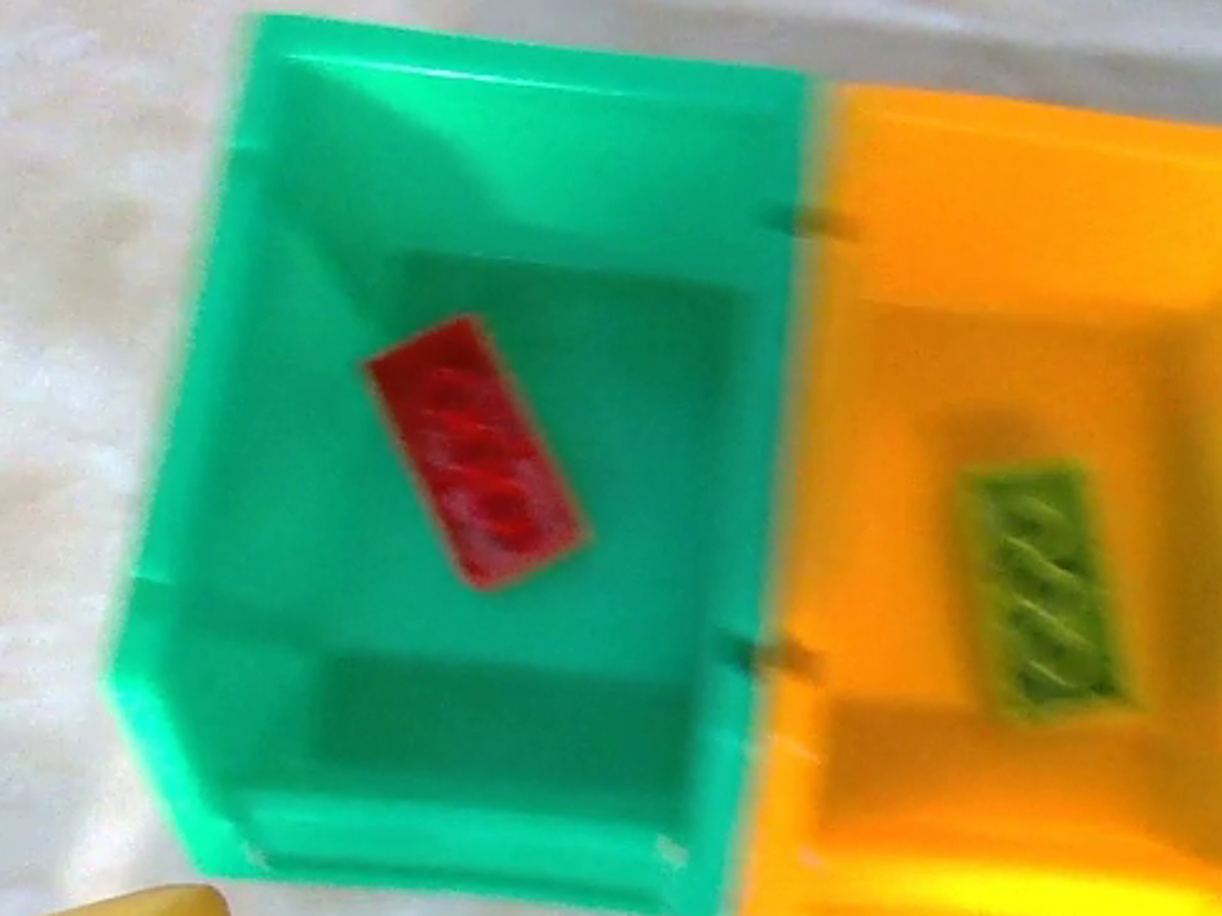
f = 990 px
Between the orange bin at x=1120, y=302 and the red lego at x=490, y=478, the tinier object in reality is the red lego.
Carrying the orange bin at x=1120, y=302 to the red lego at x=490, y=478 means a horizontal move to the left in the frame.
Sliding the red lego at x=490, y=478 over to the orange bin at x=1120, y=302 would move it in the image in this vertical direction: up.
